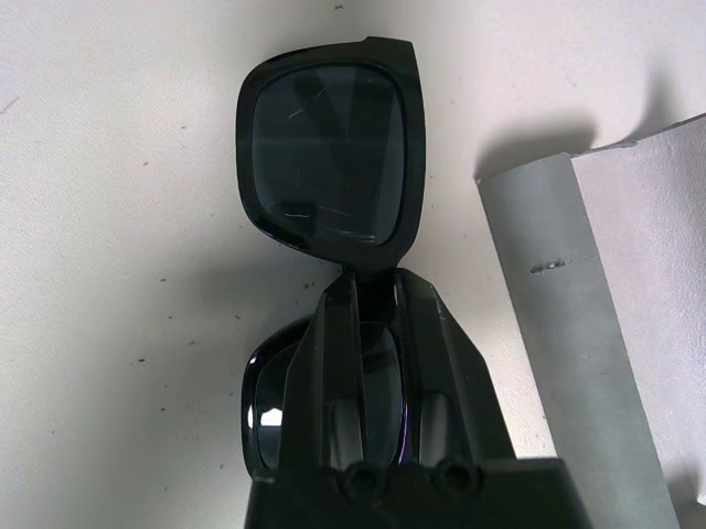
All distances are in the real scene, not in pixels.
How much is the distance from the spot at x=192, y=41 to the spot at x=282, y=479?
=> 146 millimeters
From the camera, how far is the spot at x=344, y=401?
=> 83 millimeters
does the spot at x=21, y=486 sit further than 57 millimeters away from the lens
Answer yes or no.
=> yes
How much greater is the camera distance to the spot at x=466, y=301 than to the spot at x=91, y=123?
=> 25 millimeters
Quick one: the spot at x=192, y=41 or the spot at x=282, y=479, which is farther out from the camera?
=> the spot at x=192, y=41
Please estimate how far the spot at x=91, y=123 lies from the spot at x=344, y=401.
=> 125 millimeters
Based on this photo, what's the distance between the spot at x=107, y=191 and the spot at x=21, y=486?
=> 95 millimeters
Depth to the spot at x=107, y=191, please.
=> 141 millimeters
